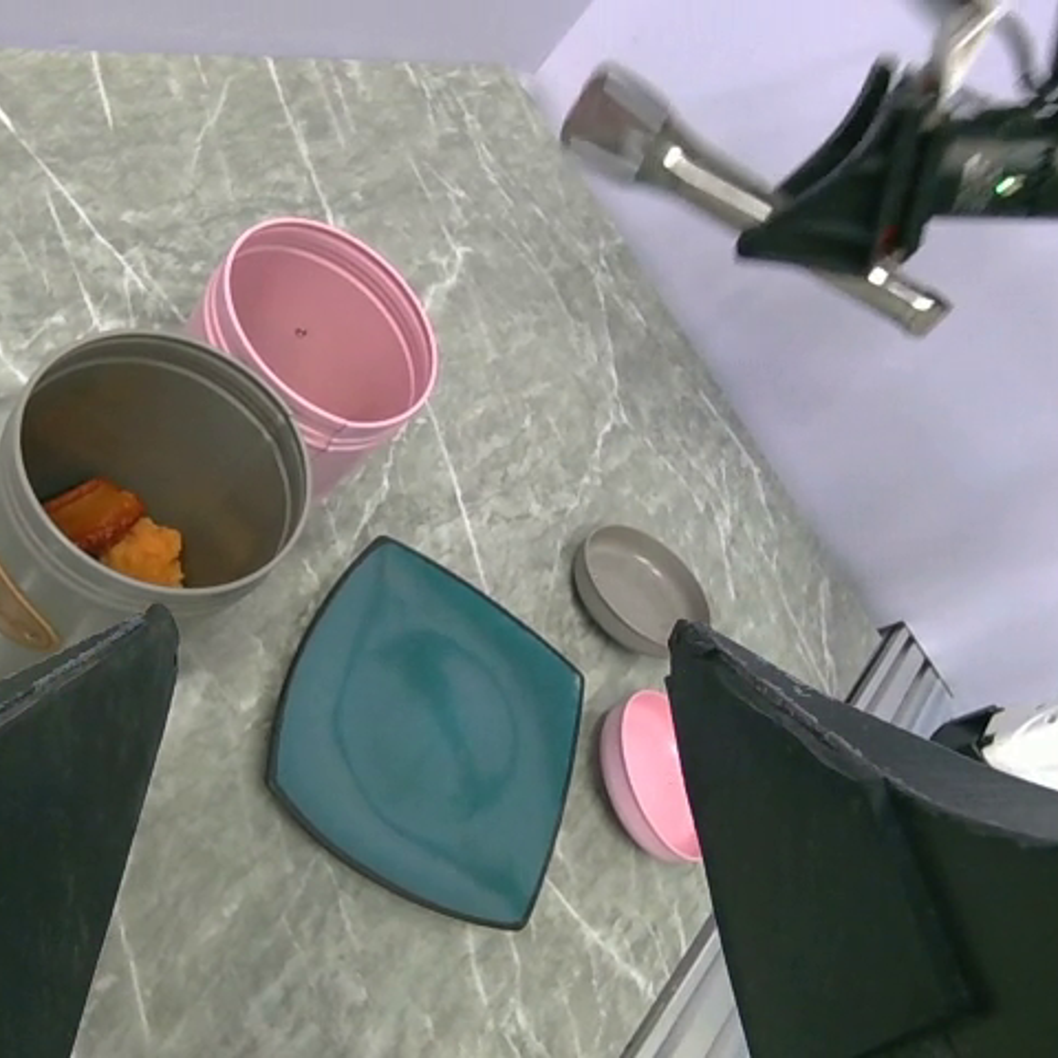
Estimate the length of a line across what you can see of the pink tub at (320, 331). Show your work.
True span ≈ 10.9 cm
Edges: (247, 229), (396, 434)
Apparent span = sqrt((396 - 247)^2 + (434 - 229)^2) = 253 px
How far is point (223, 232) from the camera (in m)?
0.57
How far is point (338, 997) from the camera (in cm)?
41.0
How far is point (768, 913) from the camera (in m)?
0.10
